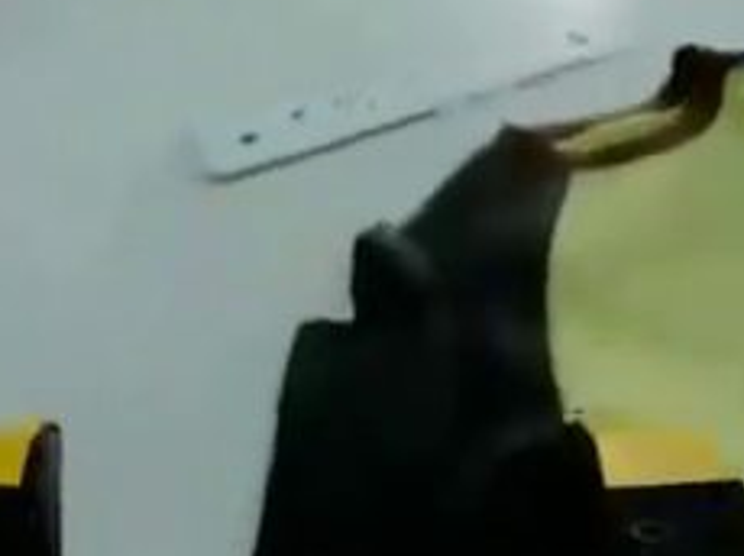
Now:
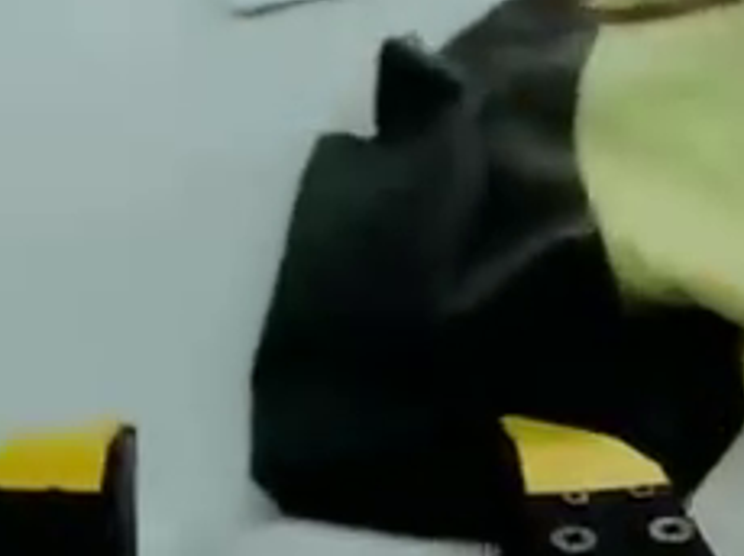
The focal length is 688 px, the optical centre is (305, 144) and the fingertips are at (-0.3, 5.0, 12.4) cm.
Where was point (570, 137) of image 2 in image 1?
[544, 306]
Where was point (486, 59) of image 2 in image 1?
[459, 229]
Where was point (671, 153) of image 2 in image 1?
[645, 312]
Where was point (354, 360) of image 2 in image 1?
out of view
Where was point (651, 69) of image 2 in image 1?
[623, 217]
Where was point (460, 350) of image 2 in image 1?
[447, 545]
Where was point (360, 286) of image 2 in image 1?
[348, 486]
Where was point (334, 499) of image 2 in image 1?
out of view
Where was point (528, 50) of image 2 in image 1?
[500, 210]
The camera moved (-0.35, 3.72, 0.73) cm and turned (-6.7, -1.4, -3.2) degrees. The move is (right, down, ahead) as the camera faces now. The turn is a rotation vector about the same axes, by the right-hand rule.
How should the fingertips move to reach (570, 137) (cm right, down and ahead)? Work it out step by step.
Match in image 1: (544, 306)
Lens distortion: too large to triangulate
Depth ≈ 21.2 cm
Right of the camera ≈ 8.6 cm
Down from the camera ≈ -0.2 cm
From the fingertips = (right, down, depth) - fingertips = (8.6, -0.2, 21.2) - (-0.3, 5.0, 12.4) = (8.9, -5.2, 8.8) cm
Between the fingers? no
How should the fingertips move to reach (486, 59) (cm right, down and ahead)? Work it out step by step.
Match in image 1: (459, 229)
Lens distortion: small
With the camera's turn undone = (459, 229) rotated by (6.7, 1.4, 3.2) degrees = (473, 157)
Shift in y = 157 - 59 = 98 px
Pixels from centre = 157 - 144 = 13 px
Depth = (focal length × move down - pixels from centre × move ahead) / shift = (688 × 3.72 - 13 × 0.73) / 98 = (2559.36 - 9.49) / 98 = 2549.87 / 98 = 26.0 cm
Right of the camera ≈ 7.0 cm
Down from the camera ≈ -3.3 cm
From the fingertips = (right, down, depth) - fingertips = (7.0, -3.3, 26.0) - (-0.3, 5.0, 12.4) = (7.3, -8.3, 13.6) cm
Between the fingers? no
